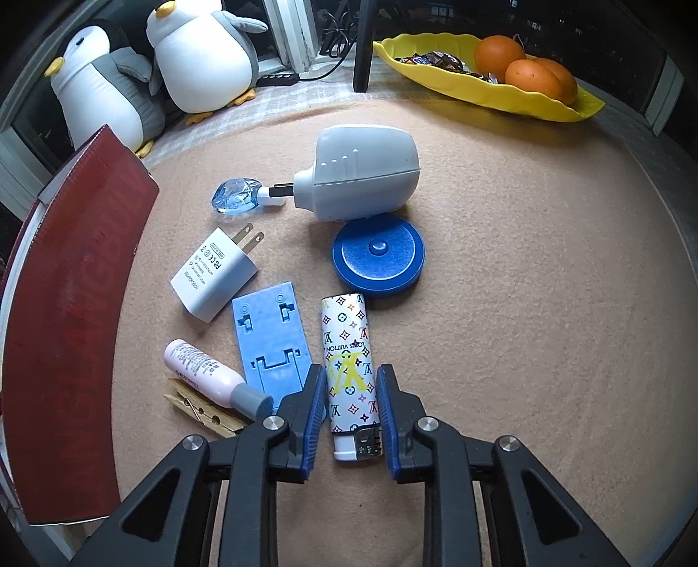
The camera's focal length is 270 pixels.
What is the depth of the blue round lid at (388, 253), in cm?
14.5
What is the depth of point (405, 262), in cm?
13.7
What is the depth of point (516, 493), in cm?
4.4
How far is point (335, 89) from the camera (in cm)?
23.9
